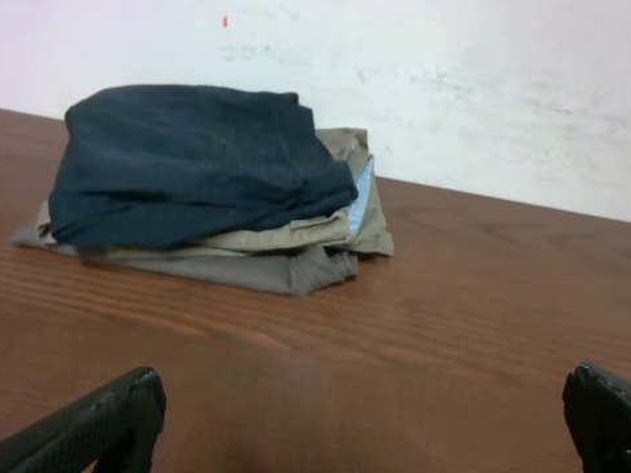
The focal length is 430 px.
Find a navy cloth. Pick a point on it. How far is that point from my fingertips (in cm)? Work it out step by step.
Where the fingertips would meet: at (361, 388), depth ≈ 9.5 cm
Navy cloth: at (197, 162), depth ≈ 37.9 cm
Ahead = object depth - fingertip depth = 37.9 - 9.5 = 28.4 cm
Right of the fingertips ≈ -14.9 cm
Down from the fingertips ≈ -10.1 cm
Straight-line distance = sqrt(ahead^2 + right^2 + down^2) = sqrt(28.4^2 + (-14.9)^2 + (-10.1)^2) = 33.6 cm
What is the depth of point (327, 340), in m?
0.332
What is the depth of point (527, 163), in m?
0.598
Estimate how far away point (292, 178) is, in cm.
39.3
